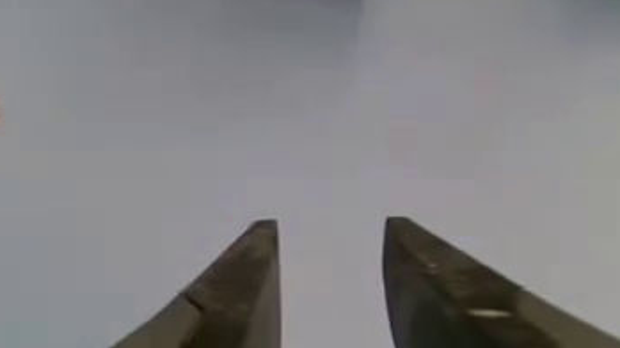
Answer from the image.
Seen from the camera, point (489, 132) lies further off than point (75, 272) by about 82 millimeters.
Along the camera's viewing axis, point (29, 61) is 213 millimeters out.
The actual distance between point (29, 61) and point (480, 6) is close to 219 millimeters.
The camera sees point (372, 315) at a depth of 242 millimeters.
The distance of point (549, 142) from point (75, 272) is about 231 millimeters.
